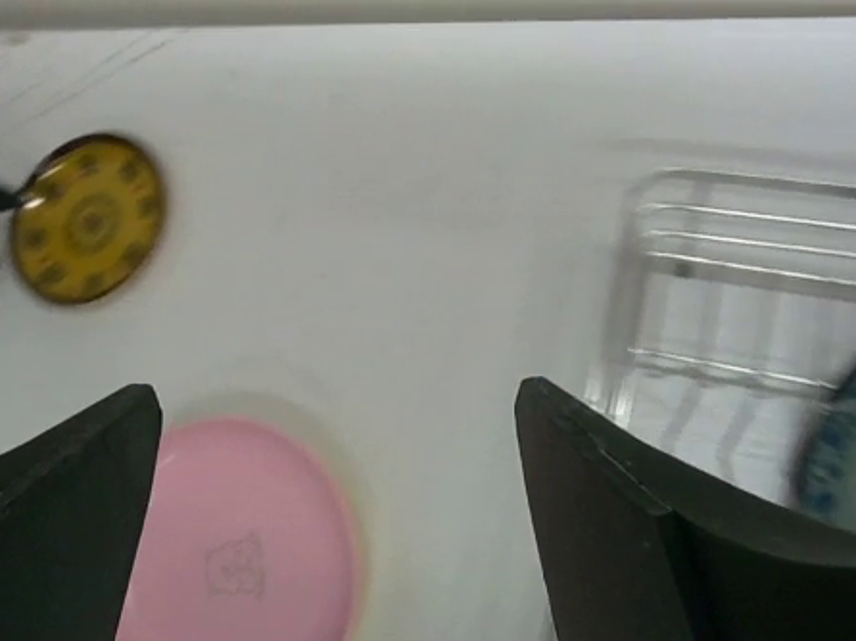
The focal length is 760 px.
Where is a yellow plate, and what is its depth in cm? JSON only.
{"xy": [87, 223], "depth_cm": 62.8}
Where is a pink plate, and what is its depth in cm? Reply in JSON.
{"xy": [240, 599], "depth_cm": 49.1}
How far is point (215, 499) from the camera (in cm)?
51.5
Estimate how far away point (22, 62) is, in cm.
70.7
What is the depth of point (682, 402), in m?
0.460
